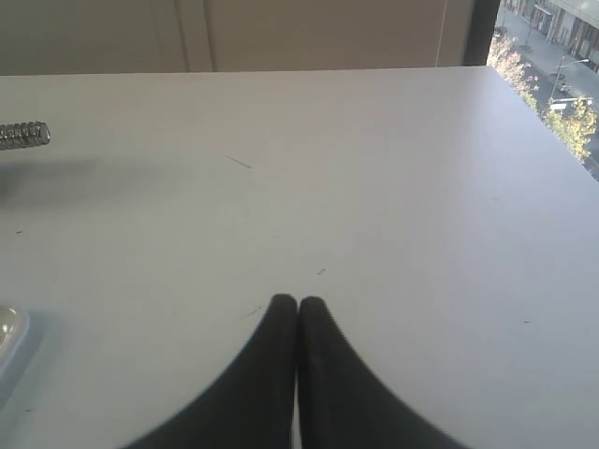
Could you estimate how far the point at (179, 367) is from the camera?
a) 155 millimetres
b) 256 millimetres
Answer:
b
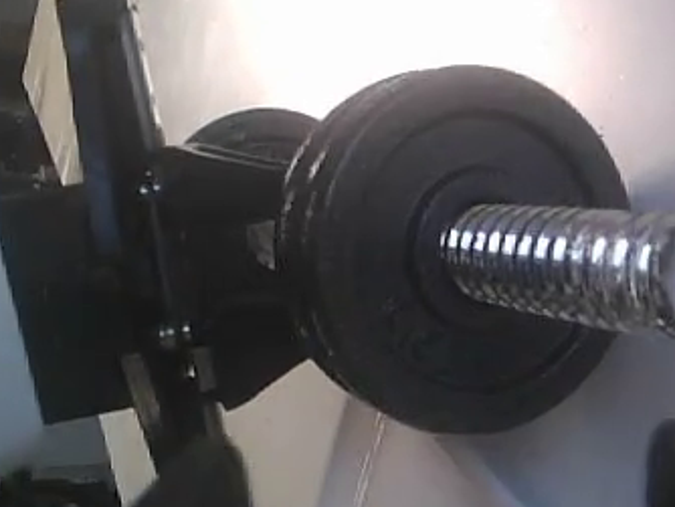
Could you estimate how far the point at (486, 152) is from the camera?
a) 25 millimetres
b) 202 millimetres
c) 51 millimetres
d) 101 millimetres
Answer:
b
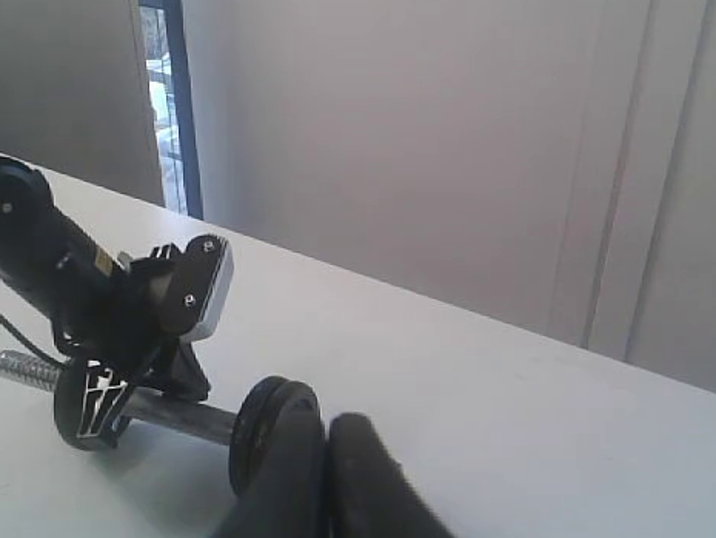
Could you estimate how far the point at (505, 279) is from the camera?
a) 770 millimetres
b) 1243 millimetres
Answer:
b
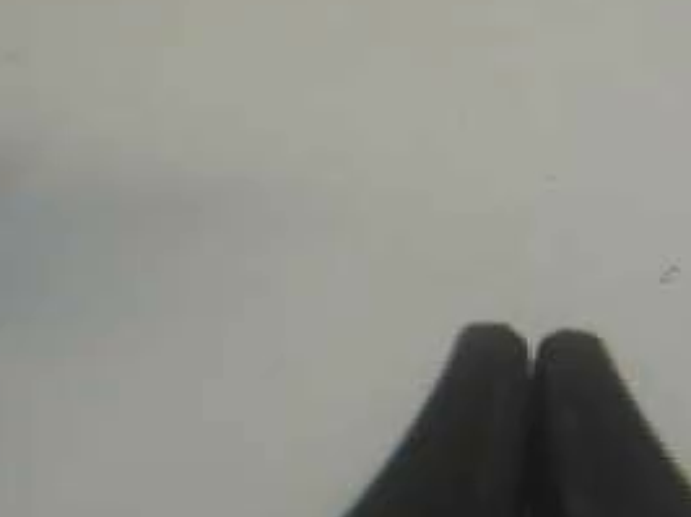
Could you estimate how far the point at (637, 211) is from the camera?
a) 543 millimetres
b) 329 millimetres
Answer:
b
